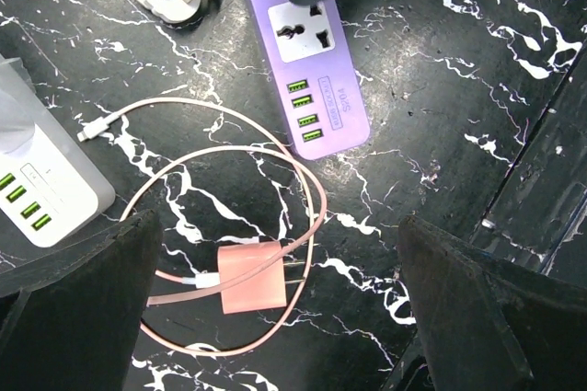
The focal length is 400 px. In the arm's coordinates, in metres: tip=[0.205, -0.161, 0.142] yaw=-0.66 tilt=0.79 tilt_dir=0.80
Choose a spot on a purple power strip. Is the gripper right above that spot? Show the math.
Purple power strip: pixel (319, 87)
Spot straight below the gripper: (260, 182)
Gap right in the picture ≈ 0.034 m
Gap up in the picture ≈ 0.062 m
Picture right, in the arm's axes = (cos(yaw), sin(yaw)) = (cos(-0.66), sin(-0.66)) = (0.790, -0.613)
Picture up, in the arm's axes = (-sin(yaw), cos(yaw)) = (0.613, 0.790)
Move = gap right * picture right + gap up * picture up = 0.034 * (0.790, -0.613) + 0.062 * (0.613, 0.790) = (0.065, 0.028) m
Target = tip + move = (0.205, -0.161) + (0.065, 0.028) = (0.270, -0.133) m
Length of the move = sqrt(0.065^2 + 0.028^2) = 0.071 m
Lined up (within 0.02 m)? 0.071 >= 0.02, so no
